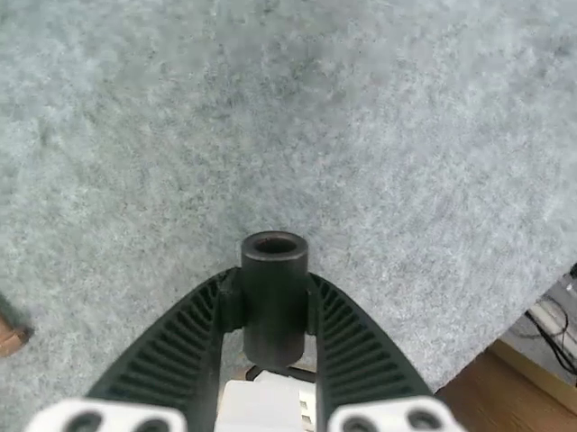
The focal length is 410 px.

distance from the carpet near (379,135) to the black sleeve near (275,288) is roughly six inches
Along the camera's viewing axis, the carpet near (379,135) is ten inches out.
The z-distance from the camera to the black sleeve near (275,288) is five inches.
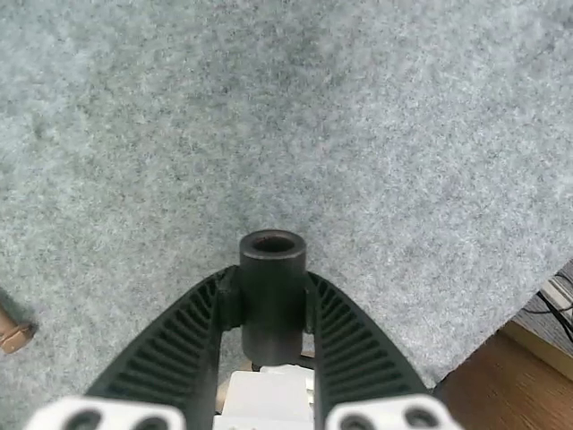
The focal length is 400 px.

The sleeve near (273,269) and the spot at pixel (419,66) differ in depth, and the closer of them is the sleeve near (273,269).
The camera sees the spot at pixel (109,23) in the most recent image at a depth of nine inches.
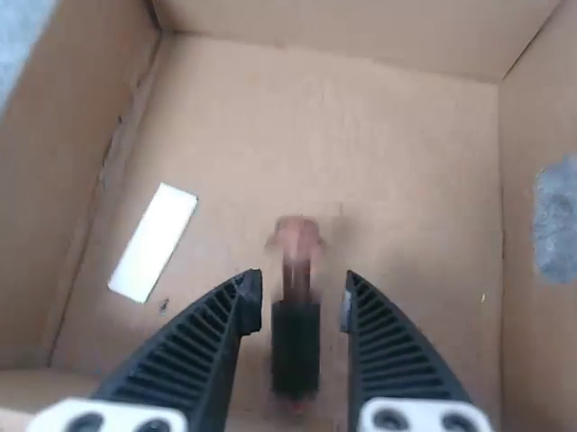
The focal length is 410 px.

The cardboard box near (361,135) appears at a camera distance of eight inches.
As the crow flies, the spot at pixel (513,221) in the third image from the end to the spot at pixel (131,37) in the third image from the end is ten inches.
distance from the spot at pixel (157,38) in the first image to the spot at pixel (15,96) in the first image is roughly three inches
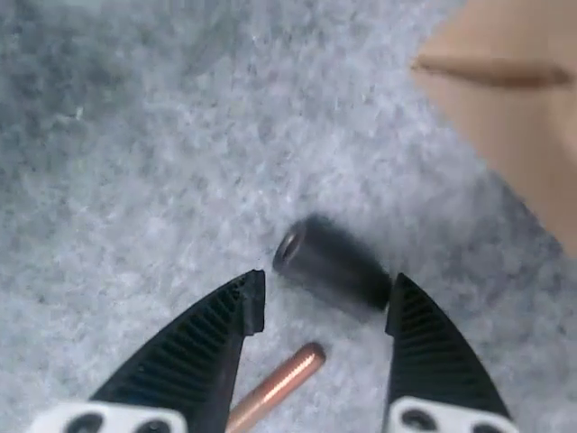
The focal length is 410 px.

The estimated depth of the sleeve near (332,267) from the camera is five inches.
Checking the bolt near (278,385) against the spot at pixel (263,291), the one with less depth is the spot at pixel (263,291).
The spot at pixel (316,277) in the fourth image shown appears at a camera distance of five inches.
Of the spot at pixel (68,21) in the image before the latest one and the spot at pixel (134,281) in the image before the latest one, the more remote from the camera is the spot at pixel (134,281) in the image before the latest one.
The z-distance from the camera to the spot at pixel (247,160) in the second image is nine inches.
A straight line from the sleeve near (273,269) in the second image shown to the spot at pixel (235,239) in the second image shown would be five inches long.
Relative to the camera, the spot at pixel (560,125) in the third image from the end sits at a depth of nine inches.
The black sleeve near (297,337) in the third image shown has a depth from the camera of six inches.
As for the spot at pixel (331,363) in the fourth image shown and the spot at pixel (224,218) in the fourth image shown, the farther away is the spot at pixel (331,363) in the fourth image shown.
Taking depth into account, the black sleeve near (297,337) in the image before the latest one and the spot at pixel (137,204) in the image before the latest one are four inches apart.
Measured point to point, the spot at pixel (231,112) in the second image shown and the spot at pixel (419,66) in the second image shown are four inches apart.
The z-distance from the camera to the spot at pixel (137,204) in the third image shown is seven inches.
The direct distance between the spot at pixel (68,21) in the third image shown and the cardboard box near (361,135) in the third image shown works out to five inches.
